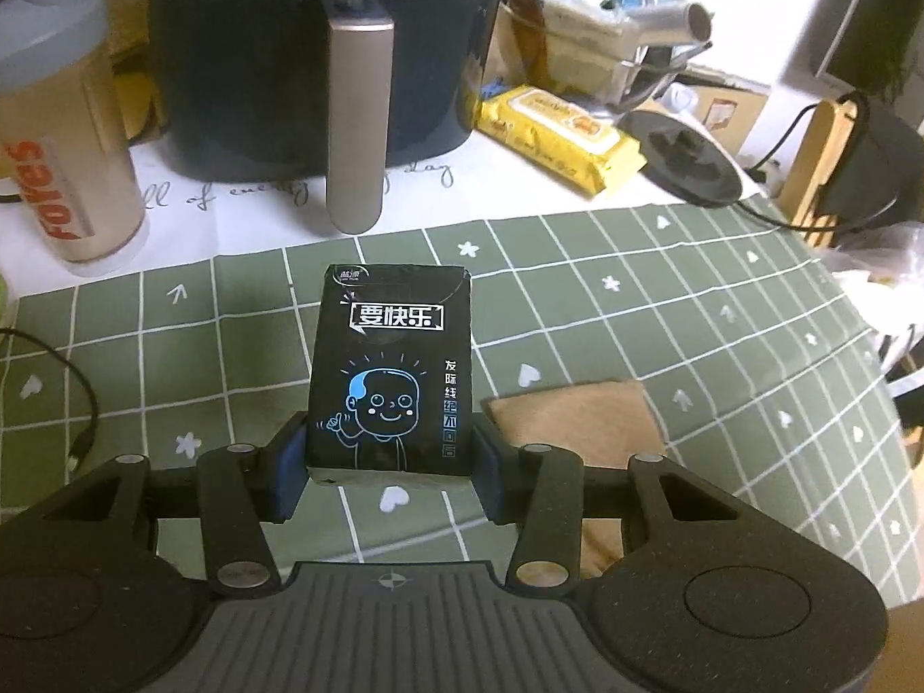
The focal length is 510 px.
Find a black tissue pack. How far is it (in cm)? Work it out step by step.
Position in the image: (393, 373)
Opposite edges: (312, 369), (472, 372)
Size in the image = √((472 - 312)² + (372 - 369)²) = 160 px
True size ≈ 4.7 cm
Depth = focal length × true size / size in the image = 510 × 4.7 / 160 = 15.0 cm
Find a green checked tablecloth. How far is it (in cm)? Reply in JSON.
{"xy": [702, 298], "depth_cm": 34.3}
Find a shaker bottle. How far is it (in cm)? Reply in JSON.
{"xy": [56, 128], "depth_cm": 20.4}
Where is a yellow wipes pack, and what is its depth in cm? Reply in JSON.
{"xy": [559, 138], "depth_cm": 38.4}
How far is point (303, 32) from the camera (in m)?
0.26
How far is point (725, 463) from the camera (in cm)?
26.1
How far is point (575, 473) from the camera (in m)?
0.09
